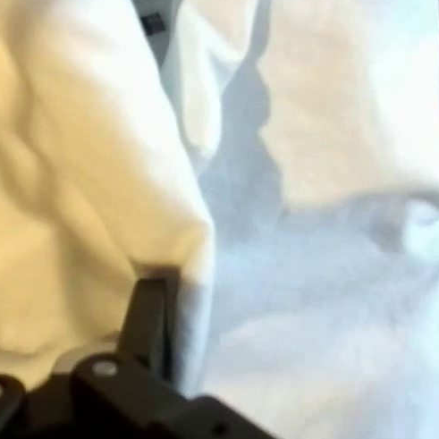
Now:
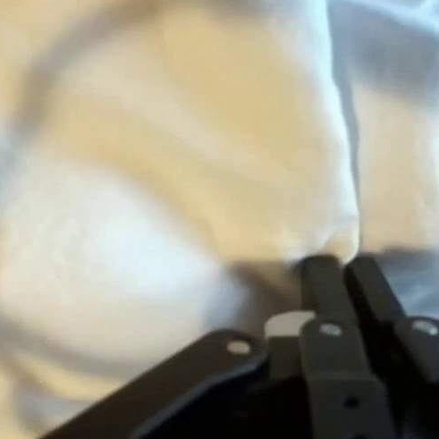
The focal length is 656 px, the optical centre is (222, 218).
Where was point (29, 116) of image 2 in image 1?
hidden
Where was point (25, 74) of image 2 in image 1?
hidden
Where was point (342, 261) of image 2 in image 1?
moved
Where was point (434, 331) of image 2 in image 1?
on the gripper
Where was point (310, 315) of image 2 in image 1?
on the gripper
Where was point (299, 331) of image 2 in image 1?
on the gripper
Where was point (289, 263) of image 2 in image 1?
moved
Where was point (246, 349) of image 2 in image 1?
on the gripper
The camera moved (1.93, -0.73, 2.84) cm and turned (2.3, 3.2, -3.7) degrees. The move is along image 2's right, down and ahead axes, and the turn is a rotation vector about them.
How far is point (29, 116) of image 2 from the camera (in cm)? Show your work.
Match in image 1: hidden, so can't triangulate
Estimated depth: about 16.2 cm
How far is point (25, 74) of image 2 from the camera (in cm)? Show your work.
Match in image 1: hidden, so can't triangulate
Estimated depth: about 16.2 cm
